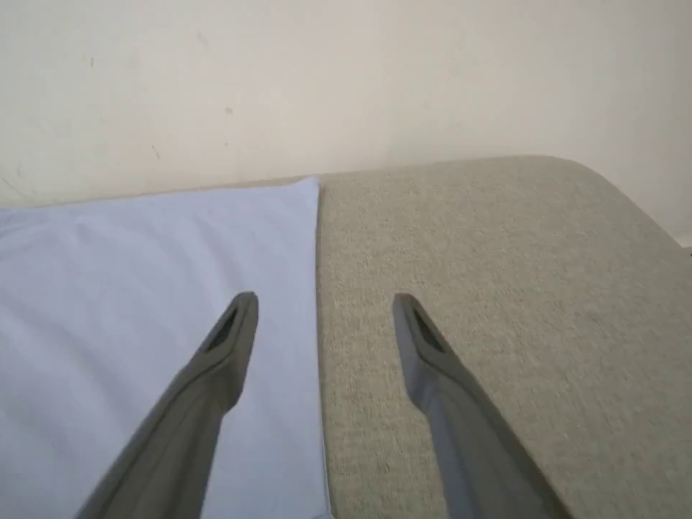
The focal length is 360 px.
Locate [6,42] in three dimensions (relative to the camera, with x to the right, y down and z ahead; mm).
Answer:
(-410, -263, 384)

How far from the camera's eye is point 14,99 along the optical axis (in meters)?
0.434

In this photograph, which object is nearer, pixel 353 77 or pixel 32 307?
pixel 32 307

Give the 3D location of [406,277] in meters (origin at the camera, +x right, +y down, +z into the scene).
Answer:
(0.047, 0.014, 0.282)

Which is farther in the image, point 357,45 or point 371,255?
point 357,45

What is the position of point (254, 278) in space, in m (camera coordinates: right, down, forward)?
(-0.074, 0.016, 0.283)

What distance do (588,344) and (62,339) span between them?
1.208ft

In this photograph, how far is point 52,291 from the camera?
0.928 feet

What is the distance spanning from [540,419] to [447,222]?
0.590ft

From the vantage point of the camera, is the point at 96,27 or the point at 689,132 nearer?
the point at 96,27

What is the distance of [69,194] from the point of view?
1.795ft

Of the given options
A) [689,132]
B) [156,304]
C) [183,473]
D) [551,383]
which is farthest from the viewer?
[689,132]

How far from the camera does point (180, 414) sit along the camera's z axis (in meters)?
0.067

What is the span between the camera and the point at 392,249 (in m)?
0.307

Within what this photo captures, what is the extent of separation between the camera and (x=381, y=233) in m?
0.323

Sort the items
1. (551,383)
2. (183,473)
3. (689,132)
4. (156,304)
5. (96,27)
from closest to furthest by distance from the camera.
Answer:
(183,473) < (551,383) < (156,304) < (96,27) < (689,132)

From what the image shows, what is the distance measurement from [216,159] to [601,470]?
53.4cm

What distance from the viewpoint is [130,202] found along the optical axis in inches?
15.37

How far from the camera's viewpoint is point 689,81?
485mm

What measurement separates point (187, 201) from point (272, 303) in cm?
19.5

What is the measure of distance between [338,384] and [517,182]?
0.298 meters

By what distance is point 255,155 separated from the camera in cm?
52.0

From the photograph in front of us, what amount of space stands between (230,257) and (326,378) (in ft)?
0.466
